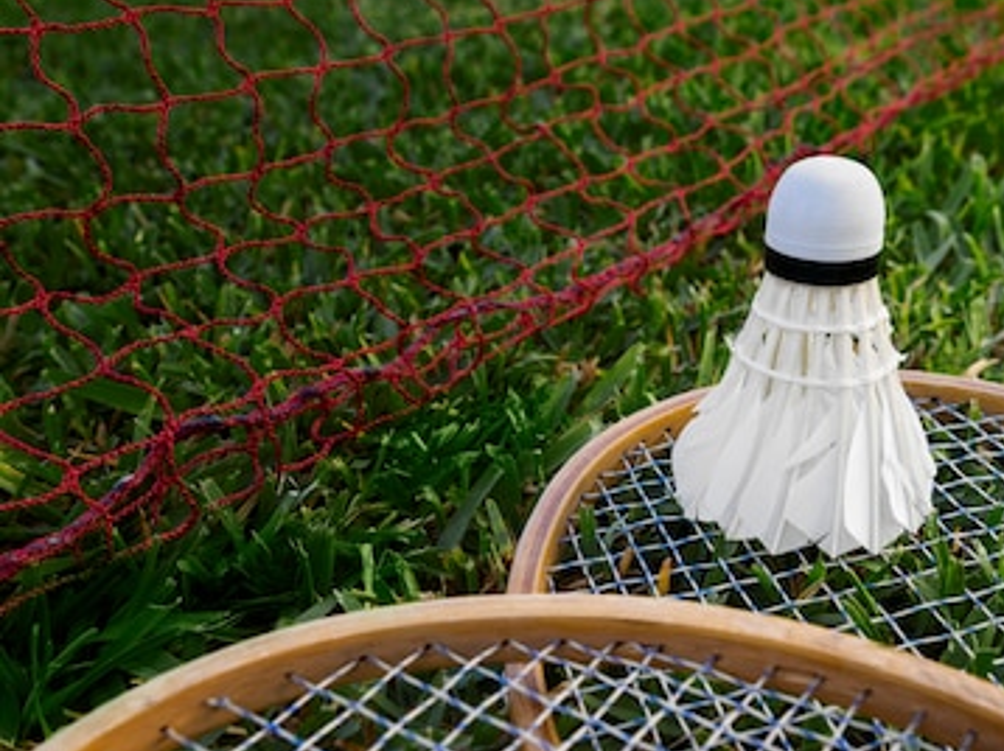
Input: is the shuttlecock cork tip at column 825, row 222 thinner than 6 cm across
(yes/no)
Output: yes
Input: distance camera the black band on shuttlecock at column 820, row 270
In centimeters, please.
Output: 40.9 cm
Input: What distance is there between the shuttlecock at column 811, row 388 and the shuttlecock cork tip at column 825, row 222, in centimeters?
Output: 4.6 cm
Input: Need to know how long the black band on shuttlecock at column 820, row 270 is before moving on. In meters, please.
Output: 0.024 m
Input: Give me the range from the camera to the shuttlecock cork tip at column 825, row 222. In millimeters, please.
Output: 405 mm
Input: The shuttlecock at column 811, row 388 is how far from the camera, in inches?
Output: 17.2 in
